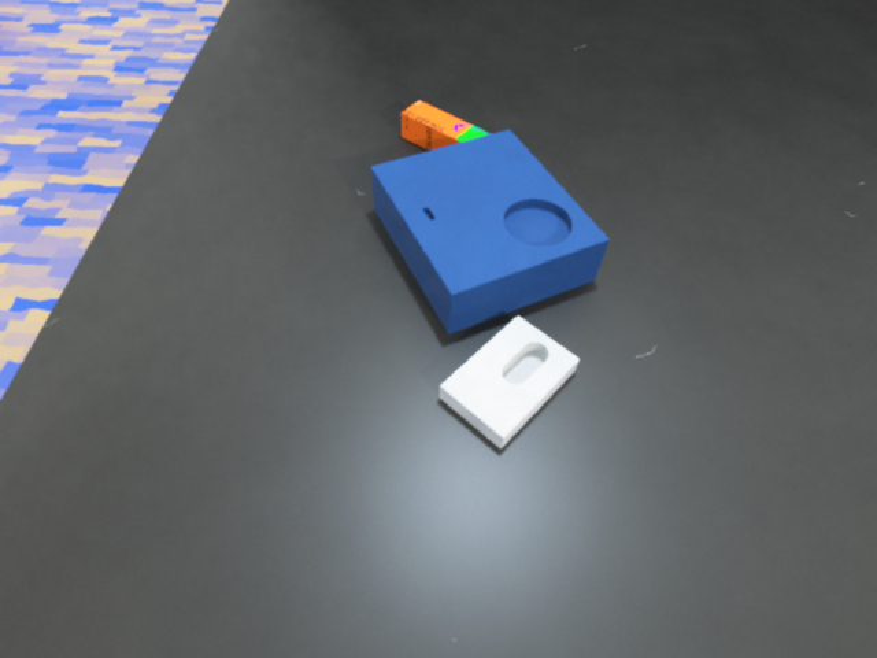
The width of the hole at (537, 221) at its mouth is 1.7 inches.
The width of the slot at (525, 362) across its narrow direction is 0.6 inches.
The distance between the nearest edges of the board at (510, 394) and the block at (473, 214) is 0.5 inches.
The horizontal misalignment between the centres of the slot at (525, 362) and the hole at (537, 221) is 3.4 inches.
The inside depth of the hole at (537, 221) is 0.3 inches.
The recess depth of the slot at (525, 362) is 0.4 inches.
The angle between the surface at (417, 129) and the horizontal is 89 deg.
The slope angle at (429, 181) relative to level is 0 deg.
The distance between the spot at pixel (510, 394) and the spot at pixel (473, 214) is 4.6 inches.
